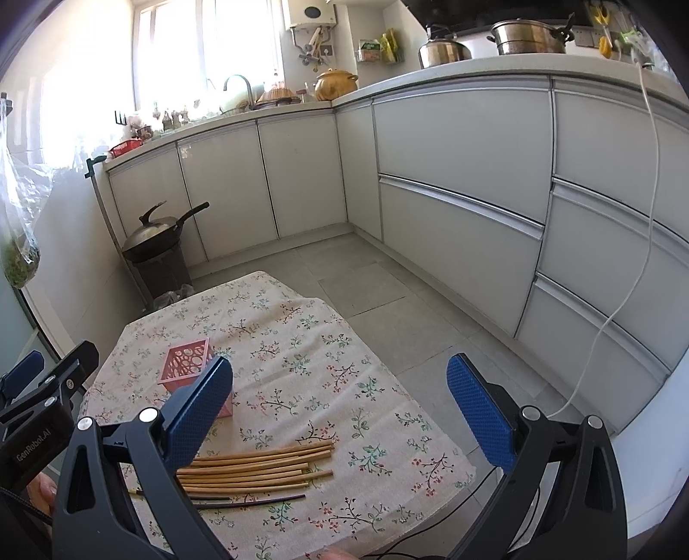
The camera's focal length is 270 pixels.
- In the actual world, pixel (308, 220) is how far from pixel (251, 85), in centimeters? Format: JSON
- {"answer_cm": 100.2}
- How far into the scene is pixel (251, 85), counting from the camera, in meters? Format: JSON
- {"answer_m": 1.253}
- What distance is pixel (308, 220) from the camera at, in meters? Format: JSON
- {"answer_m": 1.424}
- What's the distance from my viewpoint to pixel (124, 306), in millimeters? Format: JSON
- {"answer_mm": 881}
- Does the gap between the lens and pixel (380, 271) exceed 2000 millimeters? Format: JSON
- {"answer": false}
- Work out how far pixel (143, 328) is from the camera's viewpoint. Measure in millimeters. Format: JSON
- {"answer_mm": 530}
